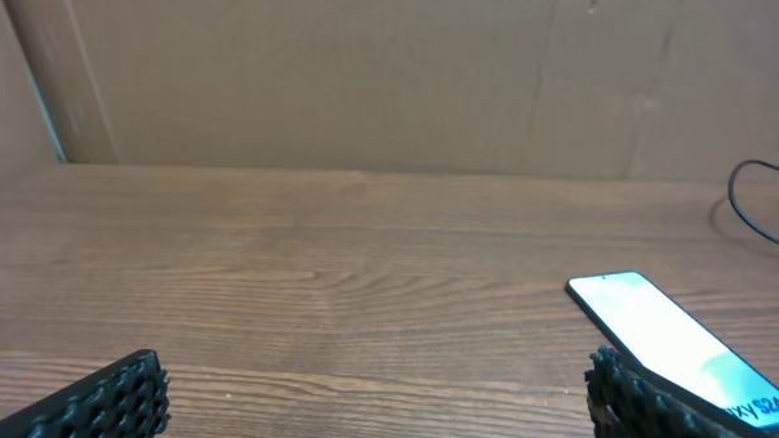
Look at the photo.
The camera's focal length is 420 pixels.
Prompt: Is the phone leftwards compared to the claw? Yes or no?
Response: No.

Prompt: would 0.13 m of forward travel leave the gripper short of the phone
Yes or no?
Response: Yes.

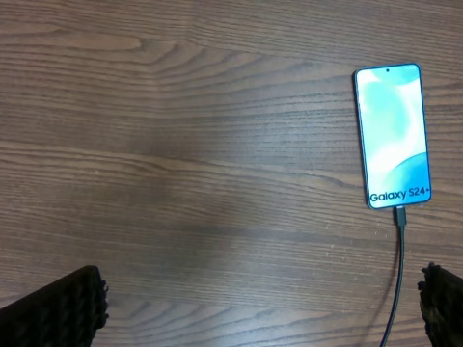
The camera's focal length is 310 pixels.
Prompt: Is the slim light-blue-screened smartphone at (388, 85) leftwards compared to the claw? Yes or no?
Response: No.

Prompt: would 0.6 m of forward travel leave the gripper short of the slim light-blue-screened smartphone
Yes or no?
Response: No.

